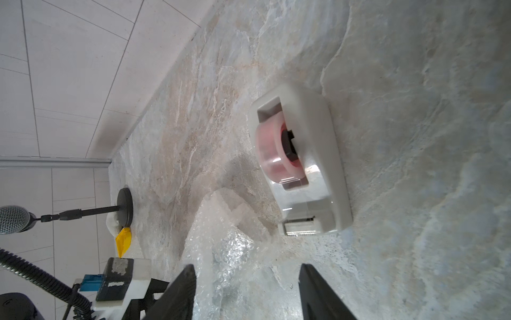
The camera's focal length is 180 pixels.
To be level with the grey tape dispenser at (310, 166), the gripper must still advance 2.4 in.
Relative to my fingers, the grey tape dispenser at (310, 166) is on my right.
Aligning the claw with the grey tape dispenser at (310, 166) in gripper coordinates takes 1.8 in to the right and 1.1 in up.
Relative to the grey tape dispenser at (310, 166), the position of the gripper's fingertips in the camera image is lower.
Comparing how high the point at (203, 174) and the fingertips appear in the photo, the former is higher.
